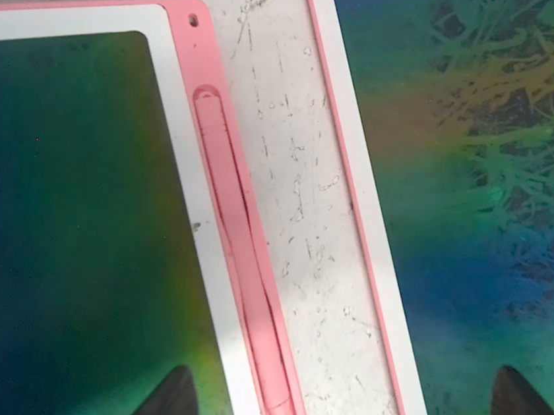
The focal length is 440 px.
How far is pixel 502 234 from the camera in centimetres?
16.7

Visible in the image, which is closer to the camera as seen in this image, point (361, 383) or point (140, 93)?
point (140, 93)

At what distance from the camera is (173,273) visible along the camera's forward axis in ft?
0.536

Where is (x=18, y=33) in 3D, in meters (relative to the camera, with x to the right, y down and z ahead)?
(-0.080, -0.053, 0.151)

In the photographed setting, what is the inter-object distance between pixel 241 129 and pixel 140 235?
0.050 metres

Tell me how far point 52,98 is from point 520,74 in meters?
0.166

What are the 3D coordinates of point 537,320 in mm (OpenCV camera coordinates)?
(103, 42, 166)

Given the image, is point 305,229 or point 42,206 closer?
point 42,206

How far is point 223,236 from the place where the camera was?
0.558 ft

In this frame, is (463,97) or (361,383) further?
(361,383)

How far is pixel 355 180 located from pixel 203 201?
0.206 ft

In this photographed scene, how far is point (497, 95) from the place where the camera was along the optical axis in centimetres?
16.0

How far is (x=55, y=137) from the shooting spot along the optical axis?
0.503ft

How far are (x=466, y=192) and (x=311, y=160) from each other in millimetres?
65

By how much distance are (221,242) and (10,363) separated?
0.065m

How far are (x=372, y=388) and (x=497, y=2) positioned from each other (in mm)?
154

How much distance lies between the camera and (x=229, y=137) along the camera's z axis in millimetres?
173

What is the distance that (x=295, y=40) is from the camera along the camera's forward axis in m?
0.184

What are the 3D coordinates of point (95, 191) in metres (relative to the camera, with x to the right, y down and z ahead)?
(-0.057, -0.006, 0.156)

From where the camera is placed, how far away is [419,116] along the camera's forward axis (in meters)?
0.174

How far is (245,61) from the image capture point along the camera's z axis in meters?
0.176
